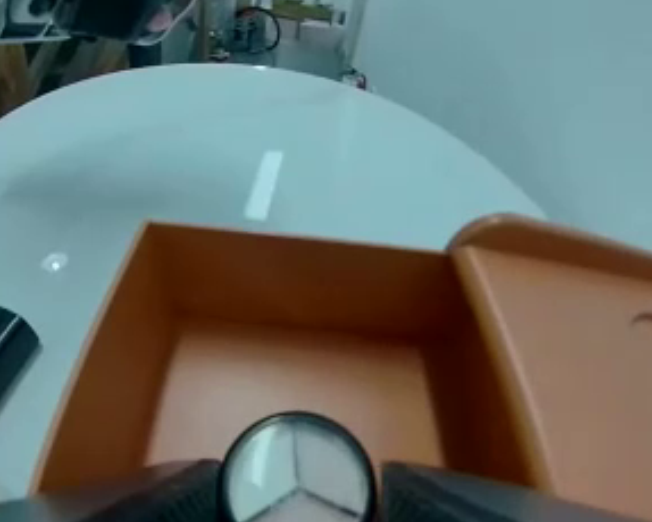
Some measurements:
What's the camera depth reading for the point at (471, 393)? 0.109 m
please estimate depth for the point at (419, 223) 0.247 m
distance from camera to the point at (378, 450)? 0.119 m
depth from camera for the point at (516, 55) 0.430 m
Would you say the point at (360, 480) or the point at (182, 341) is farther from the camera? the point at (182, 341)
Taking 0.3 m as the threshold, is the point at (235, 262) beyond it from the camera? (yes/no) no
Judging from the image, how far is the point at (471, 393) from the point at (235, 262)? 0.095 m
